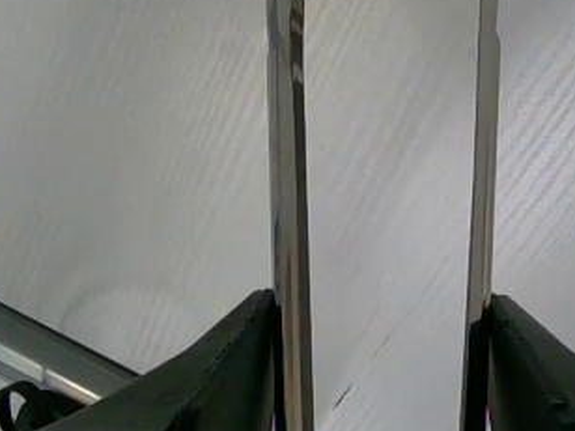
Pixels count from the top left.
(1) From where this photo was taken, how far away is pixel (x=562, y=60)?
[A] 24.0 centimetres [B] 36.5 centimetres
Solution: A
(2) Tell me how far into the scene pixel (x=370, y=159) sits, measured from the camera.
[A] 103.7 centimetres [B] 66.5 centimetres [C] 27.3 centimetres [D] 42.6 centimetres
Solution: C
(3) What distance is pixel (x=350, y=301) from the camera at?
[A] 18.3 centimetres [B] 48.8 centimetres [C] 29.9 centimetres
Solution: C
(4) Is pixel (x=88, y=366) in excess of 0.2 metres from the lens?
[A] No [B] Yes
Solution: B
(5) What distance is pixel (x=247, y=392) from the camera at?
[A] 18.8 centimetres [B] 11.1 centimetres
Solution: B
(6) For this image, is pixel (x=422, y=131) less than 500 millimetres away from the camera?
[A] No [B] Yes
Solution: B
